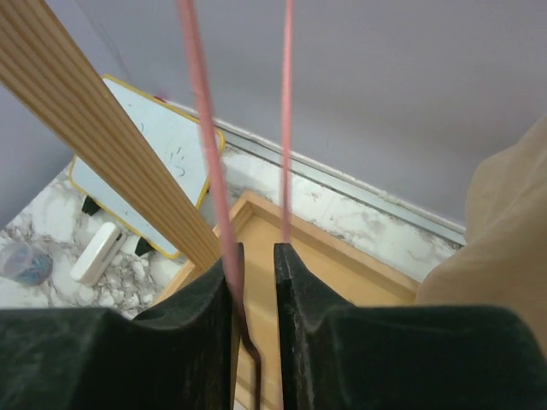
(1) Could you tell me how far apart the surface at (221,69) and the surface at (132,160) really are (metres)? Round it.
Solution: The estimated distance from the surface at (132,160) to the surface at (221,69) is 0.33 metres.
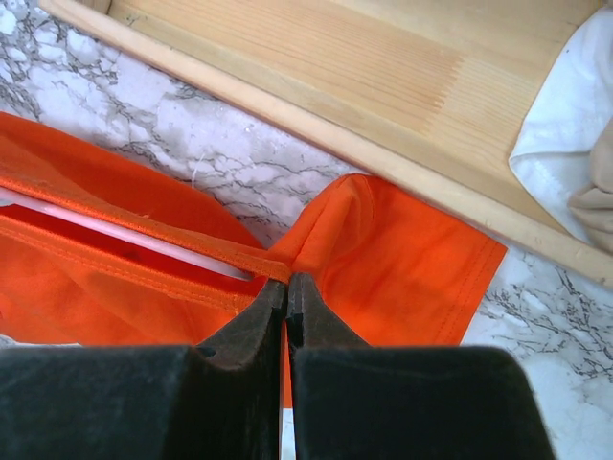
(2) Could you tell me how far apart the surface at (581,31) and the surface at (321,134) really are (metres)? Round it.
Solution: The estimated distance from the surface at (321,134) to the surface at (581,31) is 0.17 metres.
